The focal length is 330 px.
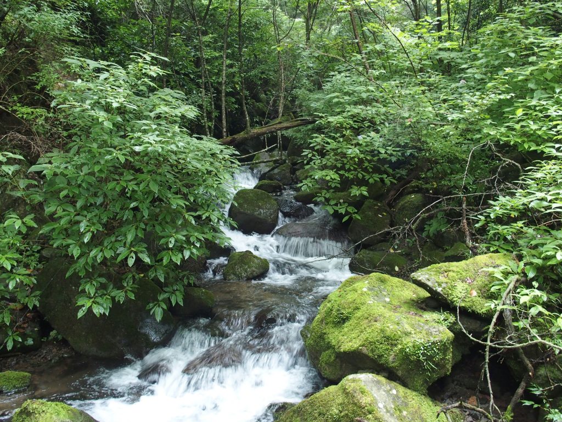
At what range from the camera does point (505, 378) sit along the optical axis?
311 cm

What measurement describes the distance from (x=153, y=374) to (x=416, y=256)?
5057 millimetres

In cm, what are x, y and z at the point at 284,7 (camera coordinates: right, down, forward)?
(18, -1178, 1903)

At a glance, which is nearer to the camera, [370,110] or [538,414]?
[538,414]

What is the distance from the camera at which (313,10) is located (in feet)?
45.8

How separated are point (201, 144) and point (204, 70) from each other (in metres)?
7.54

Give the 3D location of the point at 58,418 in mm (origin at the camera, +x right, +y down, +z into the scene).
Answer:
(-1929, 1805, 2846)

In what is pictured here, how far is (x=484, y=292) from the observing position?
128 inches

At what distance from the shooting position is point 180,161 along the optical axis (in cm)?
411

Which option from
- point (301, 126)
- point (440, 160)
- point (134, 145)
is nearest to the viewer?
point (134, 145)

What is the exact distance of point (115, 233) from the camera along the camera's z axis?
3.91m

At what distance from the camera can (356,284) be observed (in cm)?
411

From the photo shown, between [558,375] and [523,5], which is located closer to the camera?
[558,375]

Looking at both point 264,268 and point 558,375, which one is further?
point 264,268

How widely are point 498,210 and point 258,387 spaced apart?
11.3ft

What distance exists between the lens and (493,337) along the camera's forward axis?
300cm

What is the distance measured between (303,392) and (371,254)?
3515 mm

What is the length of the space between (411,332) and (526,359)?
35.5 inches

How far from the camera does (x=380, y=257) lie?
6621 millimetres

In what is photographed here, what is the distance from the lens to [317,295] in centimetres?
617

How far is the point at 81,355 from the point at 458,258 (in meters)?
6.08

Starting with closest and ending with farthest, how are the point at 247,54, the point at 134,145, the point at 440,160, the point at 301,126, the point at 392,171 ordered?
the point at 134,145 < the point at 440,160 < the point at 392,171 < the point at 301,126 < the point at 247,54

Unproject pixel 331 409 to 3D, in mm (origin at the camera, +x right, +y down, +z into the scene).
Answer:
(405, 1580, 2615)
